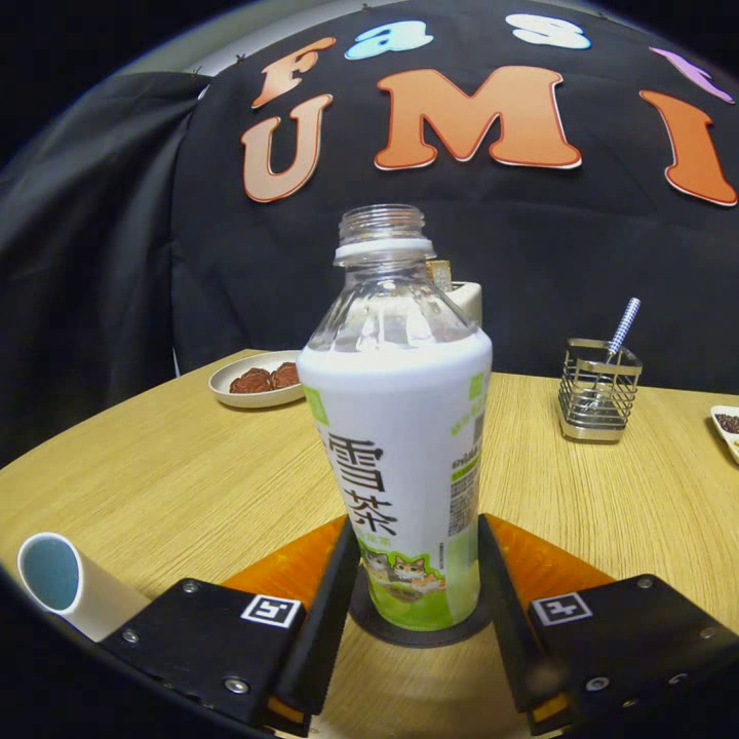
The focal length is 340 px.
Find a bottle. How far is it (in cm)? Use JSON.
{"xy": [394, 362], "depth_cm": 7.5}
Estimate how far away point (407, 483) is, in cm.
8.8
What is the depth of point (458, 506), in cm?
9.9
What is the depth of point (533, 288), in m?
0.466
